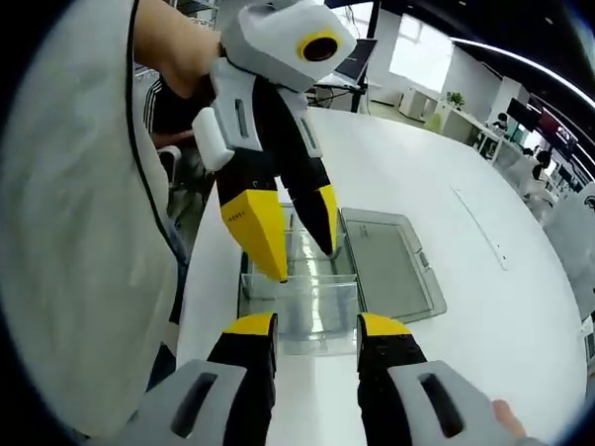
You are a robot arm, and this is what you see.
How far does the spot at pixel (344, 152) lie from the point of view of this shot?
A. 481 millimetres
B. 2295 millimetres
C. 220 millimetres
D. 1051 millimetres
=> A. 481 millimetres
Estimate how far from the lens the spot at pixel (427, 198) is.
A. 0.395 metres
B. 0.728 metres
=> A. 0.395 metres
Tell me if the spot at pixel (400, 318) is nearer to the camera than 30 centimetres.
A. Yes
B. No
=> A. Yes
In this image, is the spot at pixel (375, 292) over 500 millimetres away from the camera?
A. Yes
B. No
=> B. No
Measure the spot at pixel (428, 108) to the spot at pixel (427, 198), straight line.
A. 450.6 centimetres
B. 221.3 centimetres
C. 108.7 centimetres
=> A. 450.6 centimetres
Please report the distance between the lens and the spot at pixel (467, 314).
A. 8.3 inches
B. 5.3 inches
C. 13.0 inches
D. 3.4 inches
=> A. 8.3 inches
